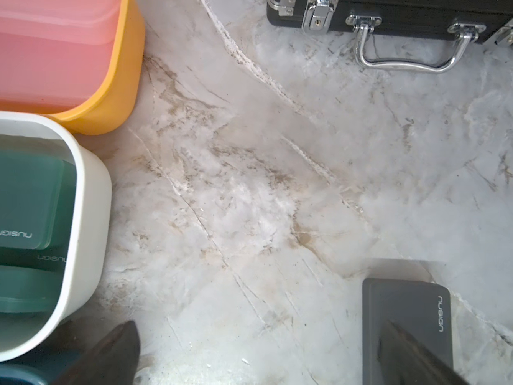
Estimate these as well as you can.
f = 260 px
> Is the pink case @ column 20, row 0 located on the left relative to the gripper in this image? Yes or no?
Yes.
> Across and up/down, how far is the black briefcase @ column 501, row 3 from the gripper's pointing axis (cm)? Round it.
right: 22, then up: 12
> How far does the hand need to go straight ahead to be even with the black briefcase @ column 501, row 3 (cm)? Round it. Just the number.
22
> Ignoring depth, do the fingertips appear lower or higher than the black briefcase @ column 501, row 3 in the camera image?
Lower.
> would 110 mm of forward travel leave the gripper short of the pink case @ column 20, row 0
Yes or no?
Yes.
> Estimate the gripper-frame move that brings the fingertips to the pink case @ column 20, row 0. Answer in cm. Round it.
left: 20, then up: 12, then forward: 19
